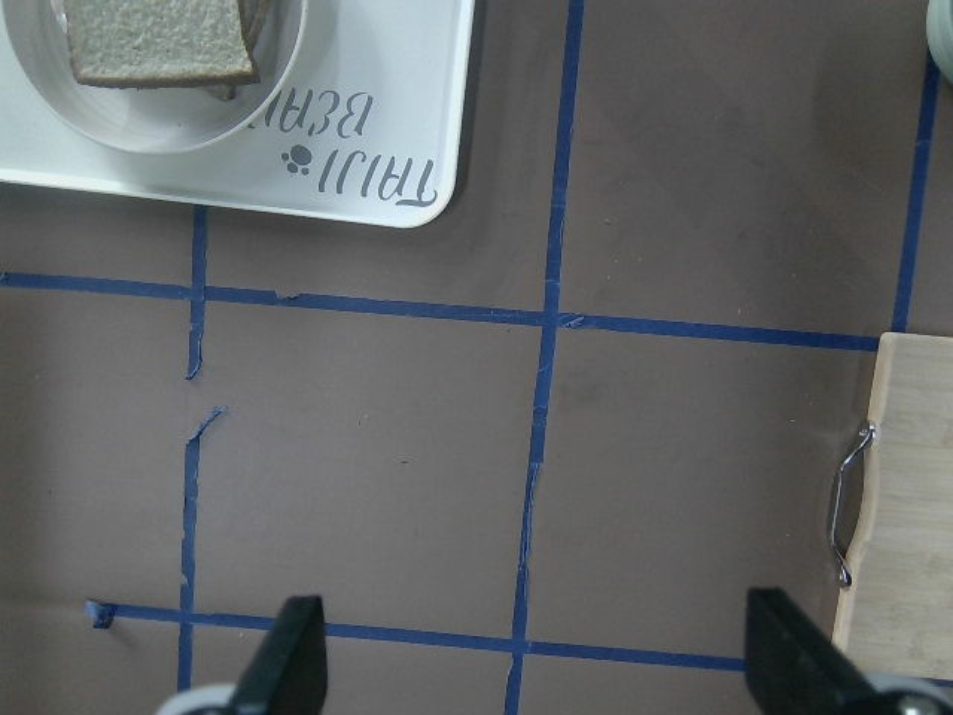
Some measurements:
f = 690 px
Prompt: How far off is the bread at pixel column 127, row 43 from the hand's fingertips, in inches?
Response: 16.9

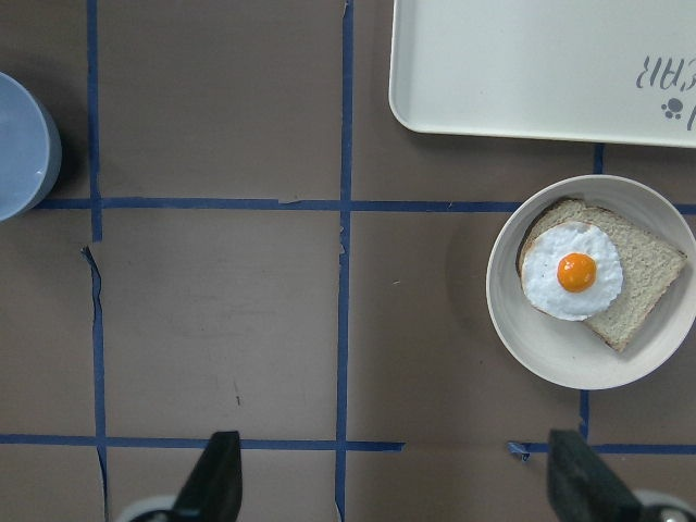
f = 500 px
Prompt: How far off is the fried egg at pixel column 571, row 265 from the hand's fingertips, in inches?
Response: 13.8

